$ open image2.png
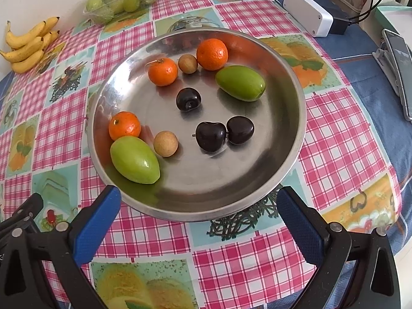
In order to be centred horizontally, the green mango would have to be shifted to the right.
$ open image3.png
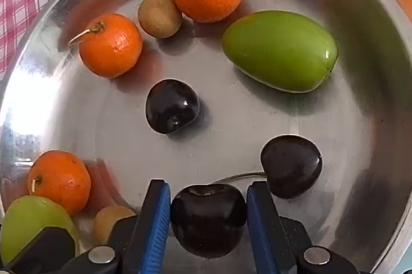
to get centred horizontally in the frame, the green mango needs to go left.
